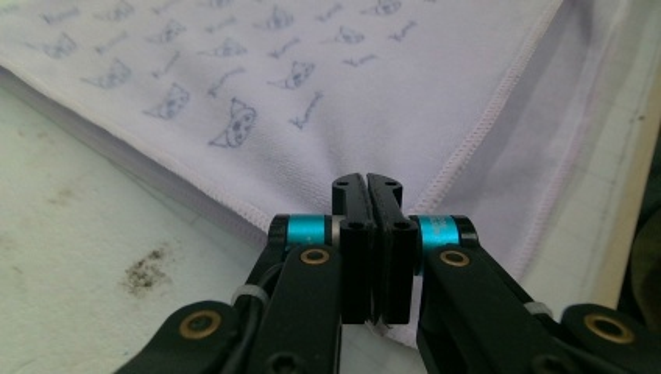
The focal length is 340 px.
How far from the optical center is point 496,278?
65 mm

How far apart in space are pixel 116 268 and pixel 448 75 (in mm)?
209

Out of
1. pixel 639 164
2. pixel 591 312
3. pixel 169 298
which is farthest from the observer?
pixel 639 164

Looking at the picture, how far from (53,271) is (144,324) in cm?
5.6

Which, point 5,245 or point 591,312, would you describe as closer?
point 591,312

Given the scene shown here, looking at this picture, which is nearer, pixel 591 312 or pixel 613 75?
pixel 591 312

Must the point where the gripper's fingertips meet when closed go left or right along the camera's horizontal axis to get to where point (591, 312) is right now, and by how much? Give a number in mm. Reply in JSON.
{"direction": "right", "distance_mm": 35}

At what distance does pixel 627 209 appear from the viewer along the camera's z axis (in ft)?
0.539

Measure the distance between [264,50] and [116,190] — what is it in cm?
12.7

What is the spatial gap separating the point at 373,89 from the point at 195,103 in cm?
10.9

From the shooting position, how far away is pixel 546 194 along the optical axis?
170 millimetres

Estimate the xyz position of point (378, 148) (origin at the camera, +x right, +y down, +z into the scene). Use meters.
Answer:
(0.025, -0.020, 0.179)

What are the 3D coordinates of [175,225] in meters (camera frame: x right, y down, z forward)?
(-0.078, 0.019, 0.169)

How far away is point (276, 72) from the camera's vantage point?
8.49 inches

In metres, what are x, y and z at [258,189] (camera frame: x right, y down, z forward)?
(-0.037, 0.001, 0.171)

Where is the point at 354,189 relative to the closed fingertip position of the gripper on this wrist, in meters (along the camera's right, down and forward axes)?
(-0.002, -0.007, -0.001)

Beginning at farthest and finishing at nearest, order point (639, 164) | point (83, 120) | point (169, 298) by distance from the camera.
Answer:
point (83, 120)
point (639, 164)
point (169, 298)

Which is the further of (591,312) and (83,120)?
(83,120)

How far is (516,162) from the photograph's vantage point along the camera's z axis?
179 millimetres

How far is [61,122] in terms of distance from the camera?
211mm

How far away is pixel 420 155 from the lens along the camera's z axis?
174 mm

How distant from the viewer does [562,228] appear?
160 millimetres

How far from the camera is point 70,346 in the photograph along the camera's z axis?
0.460 ft

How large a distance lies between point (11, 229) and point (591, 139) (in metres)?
0.313

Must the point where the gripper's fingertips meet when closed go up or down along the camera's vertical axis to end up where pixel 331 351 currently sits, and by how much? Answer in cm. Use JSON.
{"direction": "down", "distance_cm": 1.7}

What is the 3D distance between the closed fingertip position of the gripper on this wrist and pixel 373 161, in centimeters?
6.6

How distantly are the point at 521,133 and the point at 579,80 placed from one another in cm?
6.7
